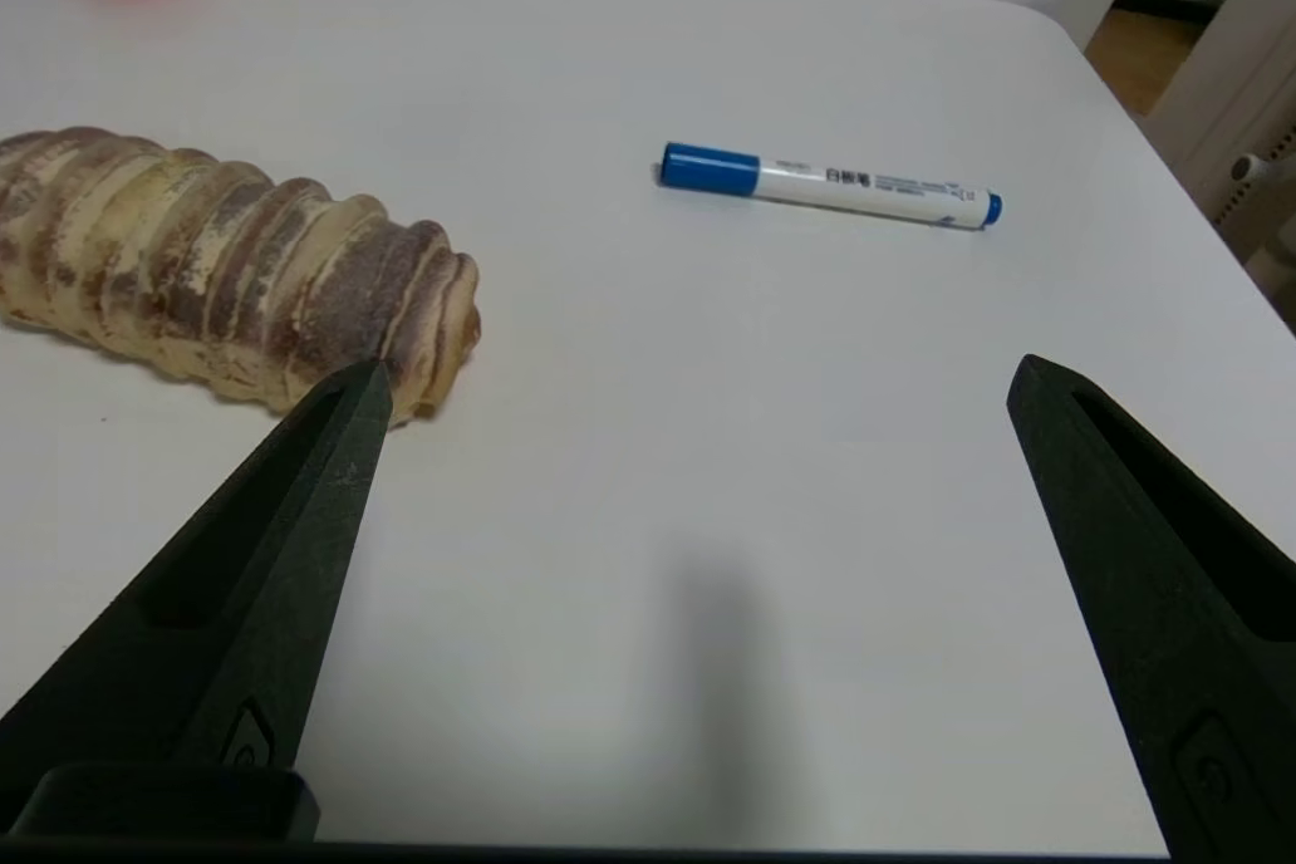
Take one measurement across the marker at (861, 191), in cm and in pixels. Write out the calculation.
Real size ~ 15.2 cm
Endpoints: (660, 163), (1001, 212)
Size in pixels = sqrt((1001 - 660)**2 + (212 - 163)**2) = 345 px
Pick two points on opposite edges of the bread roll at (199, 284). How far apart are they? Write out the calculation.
Real size ~ 6.3 cm
Endpoints: (174, 377), (234, 162)
Size in pixels = sqrt((234 - 174)**2 + (377 - 162)**2) = 223 px
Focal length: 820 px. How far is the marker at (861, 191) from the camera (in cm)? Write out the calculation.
Distance from the camera = focal length * real size / size in pixels = 820 * 15.2 / 345 = 36.1 cm
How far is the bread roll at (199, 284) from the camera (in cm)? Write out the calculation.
Distance from the camera = focal length * real size / size in pixels = 820 * 6.3 / 223 = 23.2 cm
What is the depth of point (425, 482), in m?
0.222
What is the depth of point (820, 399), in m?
0.271
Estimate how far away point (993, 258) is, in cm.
35.0
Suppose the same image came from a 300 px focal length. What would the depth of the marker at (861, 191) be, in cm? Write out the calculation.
Distance from the camera = focal length * real size / size in pixels = 300 * 15.2 / 345 = 13.2 cm
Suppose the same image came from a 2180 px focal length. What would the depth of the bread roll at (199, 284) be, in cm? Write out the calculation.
Distance from the camera = focal length * real size / size in pixels = 2180 * 6.3 / 223 = 61.6 cm
